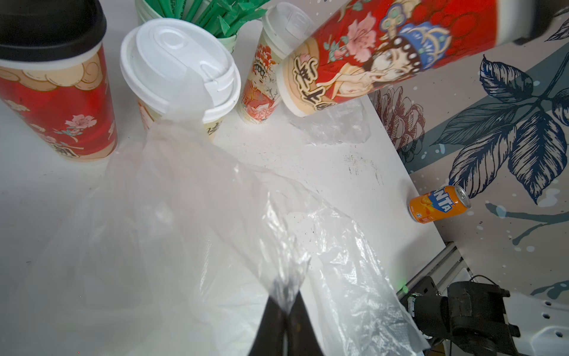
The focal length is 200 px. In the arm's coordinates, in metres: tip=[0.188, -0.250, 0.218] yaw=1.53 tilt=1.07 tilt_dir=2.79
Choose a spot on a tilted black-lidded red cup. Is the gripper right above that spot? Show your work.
Tilted black-lidded red cup: pixel (354, 61)
Going straight down, the gripper lands at: (202, 292)
Error right in the image ≈ 0.042 m
Error up in the image ≈ 0.145 m
Image right, in the arm's axes = (cos(yaw), sin(yaw)) = (cos(1.53), sin(1.53)) = (0.041, 0.999)
Image up, in the arm's axes = (-sin(yaw), cos(yaw)) = (-0.999, 0.041)
Move = error right × image right + error up × image up = 0.042 × (0.041, 0.999) + 0.145 × (-0.999, 0.041) = (-0.143, 0.048) m
Goal = tip + move = (0.188, -0.250) + (-0.143, 0.048) = (0.045, -0.202) m
Length of the move = √((-0.143)² + 0.048²) = 0.151 m
Lined up (within 0.02 m)? 0.151 ≥ 0.02, so no
